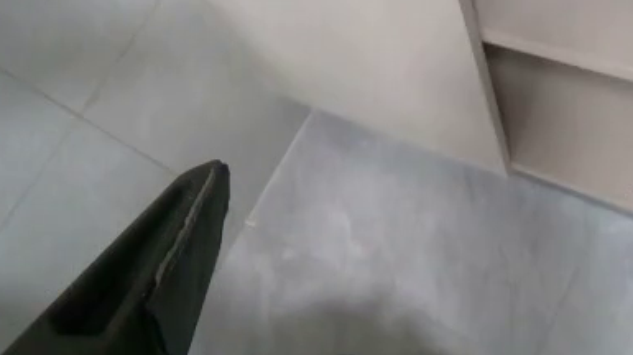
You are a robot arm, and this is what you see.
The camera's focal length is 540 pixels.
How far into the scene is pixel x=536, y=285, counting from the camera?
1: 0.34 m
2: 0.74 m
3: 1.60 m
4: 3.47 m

2

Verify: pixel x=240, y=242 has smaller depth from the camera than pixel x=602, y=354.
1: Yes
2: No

2

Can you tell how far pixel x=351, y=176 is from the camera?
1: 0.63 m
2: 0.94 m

2

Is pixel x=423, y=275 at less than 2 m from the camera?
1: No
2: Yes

2

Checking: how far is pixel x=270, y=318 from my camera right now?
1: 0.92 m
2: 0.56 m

1

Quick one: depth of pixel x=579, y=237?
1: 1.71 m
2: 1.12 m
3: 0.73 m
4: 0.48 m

3

